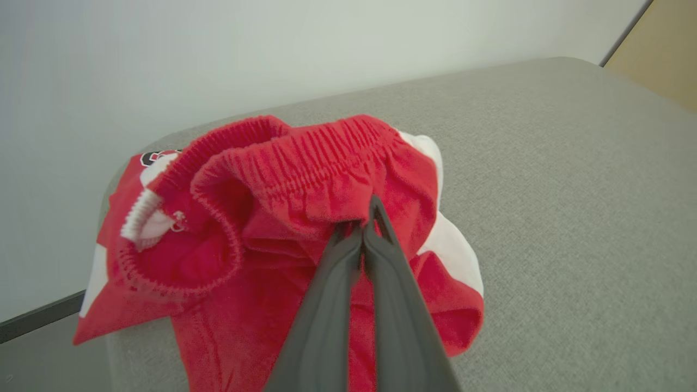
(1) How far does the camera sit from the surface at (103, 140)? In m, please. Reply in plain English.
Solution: Roughly 0.325m from the viewpoint.
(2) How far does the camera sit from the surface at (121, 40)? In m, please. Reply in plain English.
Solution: Roughly 0.266m from the viewpoint.
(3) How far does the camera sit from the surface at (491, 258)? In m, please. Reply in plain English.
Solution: Roughly 0.211m from the viewpoint.
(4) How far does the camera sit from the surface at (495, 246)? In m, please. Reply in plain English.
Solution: Roughly 0.218m from the viewpoint.
